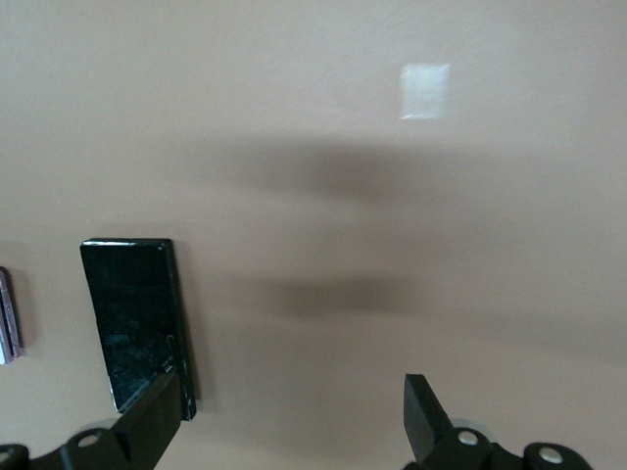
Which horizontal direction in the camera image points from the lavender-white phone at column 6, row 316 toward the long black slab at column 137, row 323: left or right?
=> Right.
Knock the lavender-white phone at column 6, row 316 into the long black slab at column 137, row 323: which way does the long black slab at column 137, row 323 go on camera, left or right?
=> Right.
